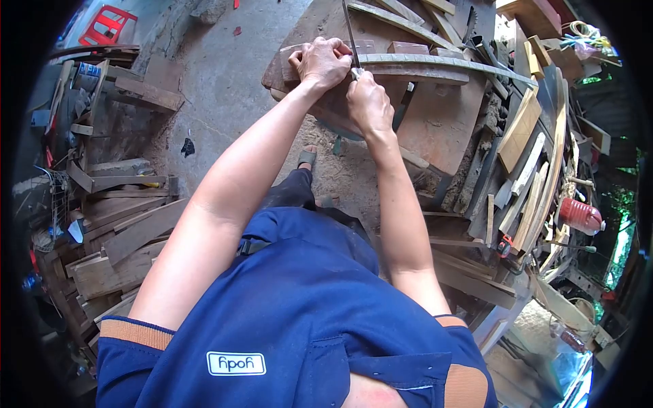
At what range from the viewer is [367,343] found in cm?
13.6

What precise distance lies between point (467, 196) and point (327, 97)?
48.9cm

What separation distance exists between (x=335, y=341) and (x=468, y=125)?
1.631 feet

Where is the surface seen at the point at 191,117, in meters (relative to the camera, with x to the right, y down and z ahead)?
(-0.941, -0.591, 1.066)

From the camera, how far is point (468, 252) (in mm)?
1407

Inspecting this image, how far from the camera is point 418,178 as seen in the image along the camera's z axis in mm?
1223

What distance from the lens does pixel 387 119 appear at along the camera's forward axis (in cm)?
28.6

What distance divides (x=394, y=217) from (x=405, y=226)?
0.021 meters

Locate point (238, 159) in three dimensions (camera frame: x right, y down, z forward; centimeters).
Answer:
(-9.4, -4.7, 19.1)

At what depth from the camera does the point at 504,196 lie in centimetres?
47.2

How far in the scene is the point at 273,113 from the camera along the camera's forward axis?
0.747 feet

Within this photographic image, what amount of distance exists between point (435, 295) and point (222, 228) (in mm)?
270

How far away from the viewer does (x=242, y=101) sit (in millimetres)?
1101

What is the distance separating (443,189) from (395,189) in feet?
1.373

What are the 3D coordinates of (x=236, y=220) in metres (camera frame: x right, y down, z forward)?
(-0.097, 0.015, 0.196)

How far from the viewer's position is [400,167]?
28.3 centimetres

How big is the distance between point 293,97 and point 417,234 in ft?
0.811

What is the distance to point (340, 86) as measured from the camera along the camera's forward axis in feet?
1.249
